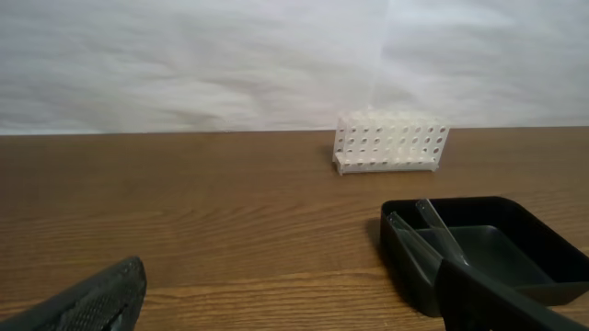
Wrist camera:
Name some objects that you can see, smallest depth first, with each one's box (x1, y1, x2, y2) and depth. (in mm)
1. clear plastic tube: [416, 200, 468, 265], 352 mm
2. black plastic tray: [380, 197, 589, 316], 379 mm

